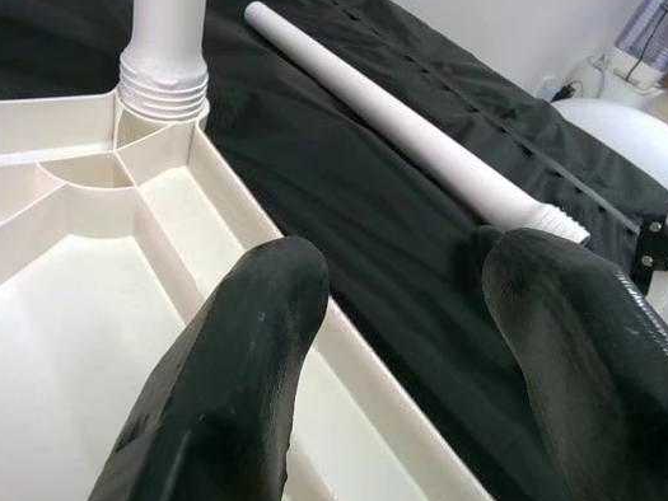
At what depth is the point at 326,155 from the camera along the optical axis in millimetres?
370

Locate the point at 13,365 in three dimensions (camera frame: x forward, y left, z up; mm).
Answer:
(207, 123, -44)

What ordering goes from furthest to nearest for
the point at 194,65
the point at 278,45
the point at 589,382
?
the point at 278,45
the point at 194,65
the point at 589,382

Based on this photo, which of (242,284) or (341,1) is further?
(341,1)

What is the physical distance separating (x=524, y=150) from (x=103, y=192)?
0.377 m

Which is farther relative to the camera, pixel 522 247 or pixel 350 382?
pixel 350 382

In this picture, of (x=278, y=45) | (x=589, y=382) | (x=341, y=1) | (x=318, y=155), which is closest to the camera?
(x=589, y=382)

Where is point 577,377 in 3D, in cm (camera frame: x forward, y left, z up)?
(6.6, -3.2, -1.6)

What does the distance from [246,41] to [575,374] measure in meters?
0.444

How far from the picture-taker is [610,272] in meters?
0.071

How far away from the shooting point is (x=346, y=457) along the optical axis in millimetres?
223

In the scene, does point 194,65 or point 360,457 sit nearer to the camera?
point 360,457

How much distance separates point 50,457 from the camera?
186 millimetres

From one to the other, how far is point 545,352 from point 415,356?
0.198 metres

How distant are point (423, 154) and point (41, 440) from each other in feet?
1.032

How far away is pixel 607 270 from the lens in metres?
0.071

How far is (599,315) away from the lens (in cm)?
6.4

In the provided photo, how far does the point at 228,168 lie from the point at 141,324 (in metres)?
0.096

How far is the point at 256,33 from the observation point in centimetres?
47.1

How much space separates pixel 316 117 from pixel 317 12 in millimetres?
222

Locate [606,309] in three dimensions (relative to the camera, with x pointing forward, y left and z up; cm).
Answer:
(6.4, -3.5, -0.8)

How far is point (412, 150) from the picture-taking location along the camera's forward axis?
1.348ft

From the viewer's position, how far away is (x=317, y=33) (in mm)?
515
